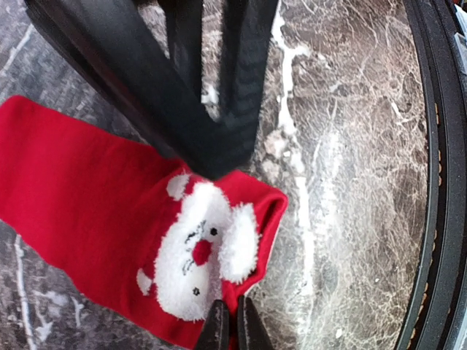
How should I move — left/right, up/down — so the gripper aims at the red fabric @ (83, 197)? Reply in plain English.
The end effector points straight at the red fabric @ (83, 197) after shifting 77 mm left and 27 mm up.

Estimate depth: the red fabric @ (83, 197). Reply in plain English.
Seen from the camera, the red fabric @ (83, 197) lies at a depth of 115 mm.

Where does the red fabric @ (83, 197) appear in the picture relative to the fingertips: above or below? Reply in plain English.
The red fabric @ (83, 197) appears above the fingertips in the picture.

